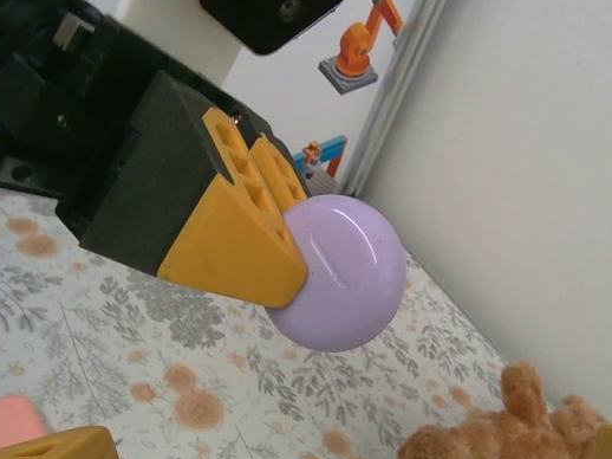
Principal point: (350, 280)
Operator: how far is the disc from the camera along each axis (x right, y down, z forward)? give three numbers in inches.
Robot: (-0.1, -0.1, 5.5)
